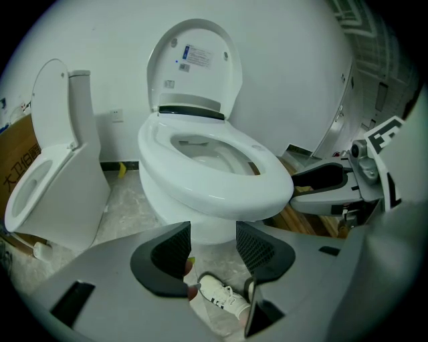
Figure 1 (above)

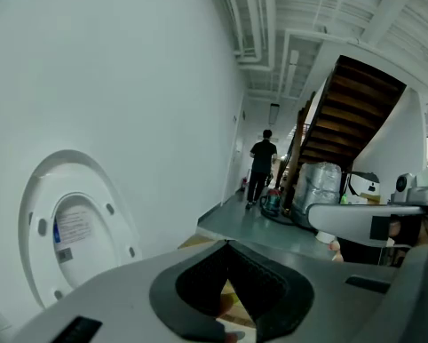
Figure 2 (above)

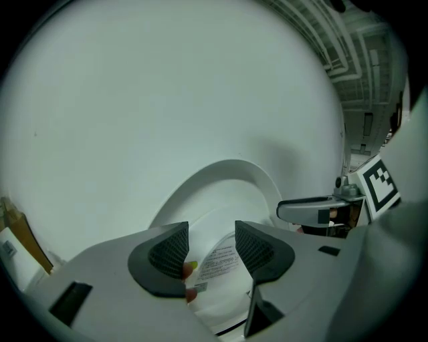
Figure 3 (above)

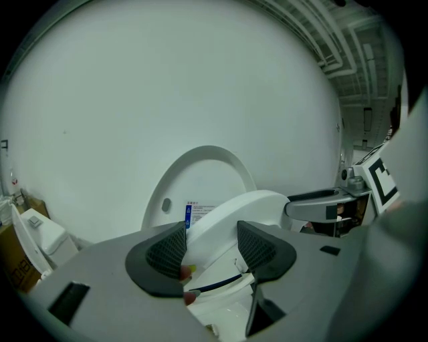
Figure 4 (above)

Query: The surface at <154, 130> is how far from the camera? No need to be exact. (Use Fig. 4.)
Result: 0.31 m.
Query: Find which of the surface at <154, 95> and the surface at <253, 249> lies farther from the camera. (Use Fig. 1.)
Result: The surface at <154, 95>.
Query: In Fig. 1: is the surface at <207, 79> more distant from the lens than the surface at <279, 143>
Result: No.
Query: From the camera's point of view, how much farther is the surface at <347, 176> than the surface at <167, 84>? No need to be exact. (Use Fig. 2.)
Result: 0.99 m.
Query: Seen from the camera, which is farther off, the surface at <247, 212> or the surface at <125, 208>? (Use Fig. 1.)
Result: The surface at <125, 208>.
